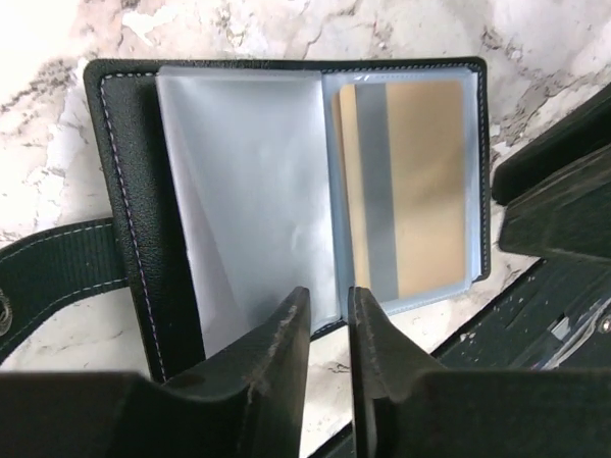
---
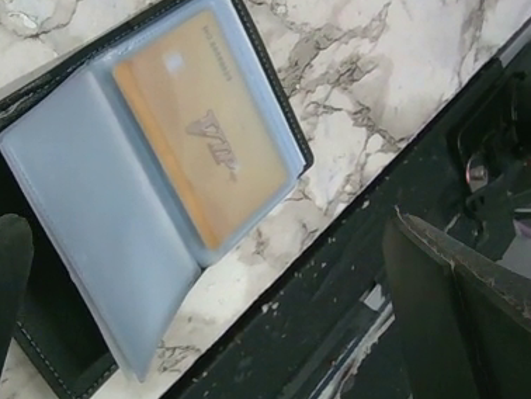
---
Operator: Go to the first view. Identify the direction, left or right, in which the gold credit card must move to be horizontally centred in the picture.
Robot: left
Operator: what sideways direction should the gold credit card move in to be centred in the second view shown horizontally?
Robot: right
